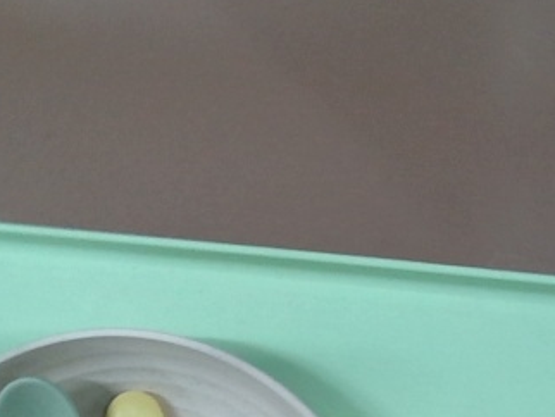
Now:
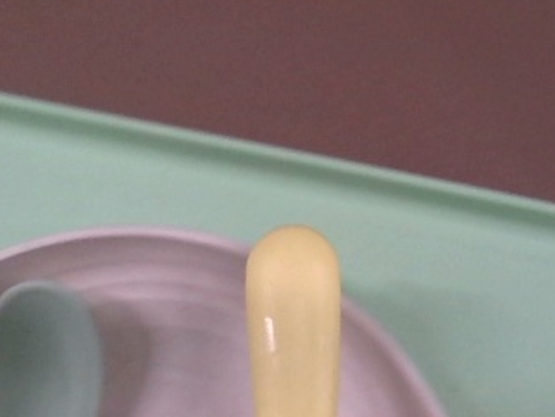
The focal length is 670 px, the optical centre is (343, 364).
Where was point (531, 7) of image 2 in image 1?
[429, 103]
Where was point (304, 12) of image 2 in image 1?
[237, 129]
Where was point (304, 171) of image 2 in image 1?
[244, 262]
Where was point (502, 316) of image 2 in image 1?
[421, 371]
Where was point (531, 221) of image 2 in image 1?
[441, 287]
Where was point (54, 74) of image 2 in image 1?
[43, 201]
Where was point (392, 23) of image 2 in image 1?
[311, 129]
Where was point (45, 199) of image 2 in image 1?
[41, 302]
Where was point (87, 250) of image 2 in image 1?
[66, 348]
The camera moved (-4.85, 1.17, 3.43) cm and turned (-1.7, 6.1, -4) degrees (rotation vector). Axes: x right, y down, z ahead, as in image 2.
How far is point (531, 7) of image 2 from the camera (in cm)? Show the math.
Same point in image 1: (429, 103)
Lens distortion: small
Without the rotation = (429, 103) rotated by (1.7, -6.1, 4) degrees = (377, 87)
Parallax in x = 377 - 531 = -154 px
Pixels from centre = 377 - 343 = 34 px
Depth = (focal length × move right - pixels from centre × move ahead) / parallax = (670 × (-4.85) - 34 × 3.43) / (-154) = (-3249.5 - 116.62) / (-154) = -3366.12 / (-154) = 21.9 cm
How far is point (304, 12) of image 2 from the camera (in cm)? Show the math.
Same point in image 1: (237, 129)
Lens distortion: small
Without the rotation = (237, 129) rotated by (1.7, -6.1, 4) degrees = (179, 91)
Parallax in x = 179 - 304 = -125 px
Pixels from centre = 179 - 343 = -164 px
Depth = (focal length × move right - pixels from centre × move ahead) / parallax = (670 × (-4.85) - (-164) × 3.43) / (-125) = (-3249.5 - (-562.52)) / (-125) = -2686.98 / (-125) = 21.5 cm
